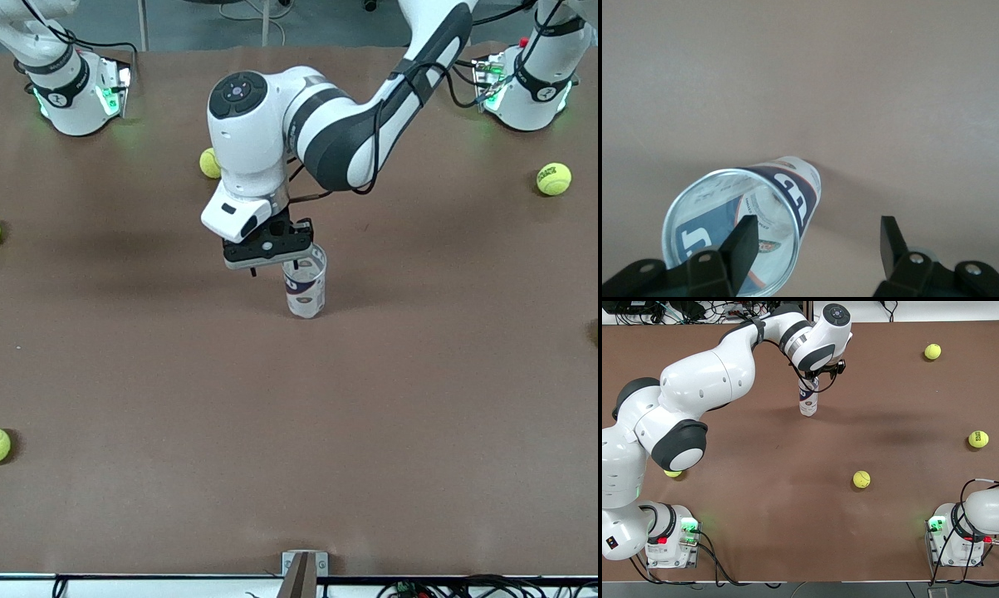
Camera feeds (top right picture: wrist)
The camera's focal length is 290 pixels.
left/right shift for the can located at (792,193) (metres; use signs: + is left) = 0.020
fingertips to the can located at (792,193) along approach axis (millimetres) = 34
